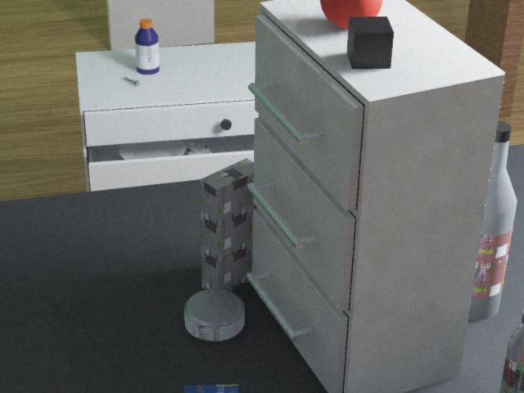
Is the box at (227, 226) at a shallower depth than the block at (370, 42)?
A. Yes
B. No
B.
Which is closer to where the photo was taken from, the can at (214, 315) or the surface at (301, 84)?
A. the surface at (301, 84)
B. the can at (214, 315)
A.
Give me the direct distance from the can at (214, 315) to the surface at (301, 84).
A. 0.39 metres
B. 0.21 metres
A.
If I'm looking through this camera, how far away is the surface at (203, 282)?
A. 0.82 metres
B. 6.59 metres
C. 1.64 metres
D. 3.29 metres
C.
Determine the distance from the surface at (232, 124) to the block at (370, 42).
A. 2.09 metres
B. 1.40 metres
B.
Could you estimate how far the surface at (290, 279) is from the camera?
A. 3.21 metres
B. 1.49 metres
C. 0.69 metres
B.
